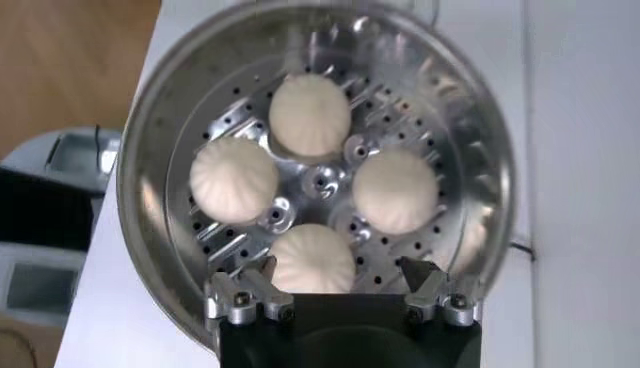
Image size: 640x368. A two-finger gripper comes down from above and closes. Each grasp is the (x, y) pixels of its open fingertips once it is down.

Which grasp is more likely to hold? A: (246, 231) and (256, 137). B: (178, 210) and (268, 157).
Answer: A

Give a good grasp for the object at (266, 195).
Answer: [[194, 214], [277, 152]]

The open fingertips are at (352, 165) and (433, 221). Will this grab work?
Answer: Yes

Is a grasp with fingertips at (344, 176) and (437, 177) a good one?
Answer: Yes

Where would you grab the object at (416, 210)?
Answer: [[362, 154], [422, 232]]

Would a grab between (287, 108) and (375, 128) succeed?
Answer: No

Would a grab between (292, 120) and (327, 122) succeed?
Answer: No

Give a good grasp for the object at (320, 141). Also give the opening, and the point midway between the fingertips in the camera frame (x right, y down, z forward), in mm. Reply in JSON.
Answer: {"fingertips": [[262, 117], [356, 125]], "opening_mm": 90, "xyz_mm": [-13, -63, 315]}

